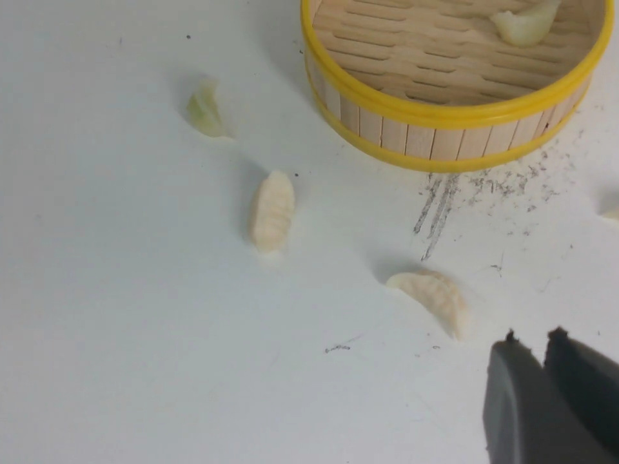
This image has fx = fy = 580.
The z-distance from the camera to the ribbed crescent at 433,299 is 378 mm.
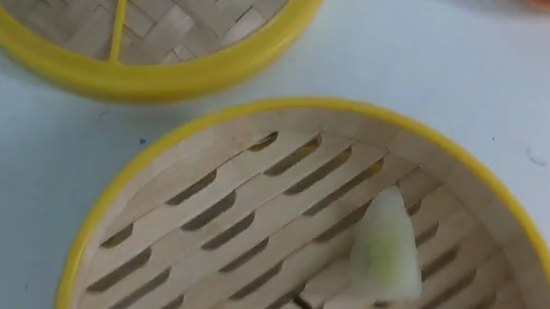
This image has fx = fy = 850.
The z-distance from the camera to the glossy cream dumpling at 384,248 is 398 mm.
